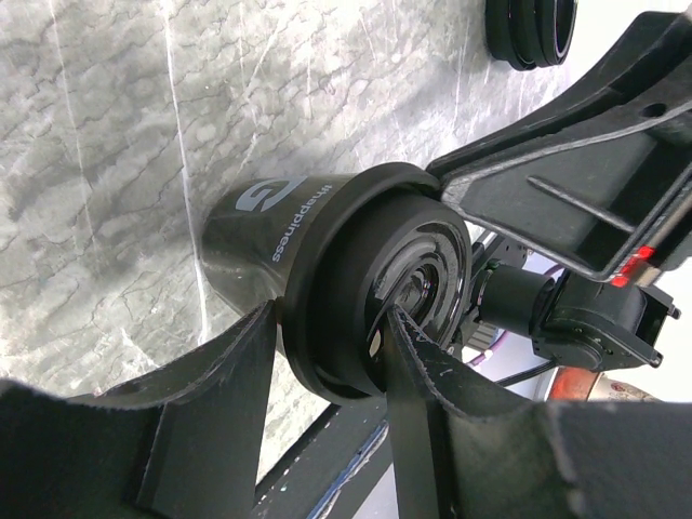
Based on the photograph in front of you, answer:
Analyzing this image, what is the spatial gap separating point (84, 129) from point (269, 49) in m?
0.09

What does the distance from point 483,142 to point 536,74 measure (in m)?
0.33

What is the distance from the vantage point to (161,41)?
16.7 centimetres

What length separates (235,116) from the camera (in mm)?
198

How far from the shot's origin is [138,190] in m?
0.17

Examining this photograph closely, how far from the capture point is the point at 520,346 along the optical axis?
57.2 cm

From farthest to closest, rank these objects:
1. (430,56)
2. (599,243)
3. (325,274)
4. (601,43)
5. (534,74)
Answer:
(601,43) → (534,74) → (430,56) → (599,243) → (325,274)

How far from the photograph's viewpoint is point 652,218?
0.16 metres

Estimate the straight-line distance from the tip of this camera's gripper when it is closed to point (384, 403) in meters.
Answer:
0.23

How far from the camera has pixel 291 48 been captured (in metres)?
0.21

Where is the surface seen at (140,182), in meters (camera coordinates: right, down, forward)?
(-0.084, -0.033, 0.174)

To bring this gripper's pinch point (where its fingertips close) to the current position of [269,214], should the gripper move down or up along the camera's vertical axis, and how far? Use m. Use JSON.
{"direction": "up", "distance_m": 0.036}

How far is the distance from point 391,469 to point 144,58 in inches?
14.88

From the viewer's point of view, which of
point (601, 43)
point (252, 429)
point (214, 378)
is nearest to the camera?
point (214, 378)

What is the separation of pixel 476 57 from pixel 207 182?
25.2 cm

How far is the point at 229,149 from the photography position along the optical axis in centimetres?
20.0

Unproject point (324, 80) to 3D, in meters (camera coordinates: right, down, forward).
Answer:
(-0.011, -0.099, 0.231)

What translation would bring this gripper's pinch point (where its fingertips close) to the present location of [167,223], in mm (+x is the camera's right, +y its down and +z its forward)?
(-73, -35, 37)

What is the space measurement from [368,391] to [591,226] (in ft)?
0.38

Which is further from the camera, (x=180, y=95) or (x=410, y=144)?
(x=410, y=144)

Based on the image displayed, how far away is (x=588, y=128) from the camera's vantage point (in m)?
0.15

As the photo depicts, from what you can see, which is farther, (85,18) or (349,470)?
(349,470)

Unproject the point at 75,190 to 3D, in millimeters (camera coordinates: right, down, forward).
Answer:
(-101, -27, 158)

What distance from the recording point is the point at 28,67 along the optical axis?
5.49 inches

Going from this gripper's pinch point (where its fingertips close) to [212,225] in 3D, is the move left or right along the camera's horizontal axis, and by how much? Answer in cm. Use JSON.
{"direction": "left", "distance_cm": 5.5}

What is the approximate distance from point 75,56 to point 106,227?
0.06 metres

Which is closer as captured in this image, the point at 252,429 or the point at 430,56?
the point at 252,429
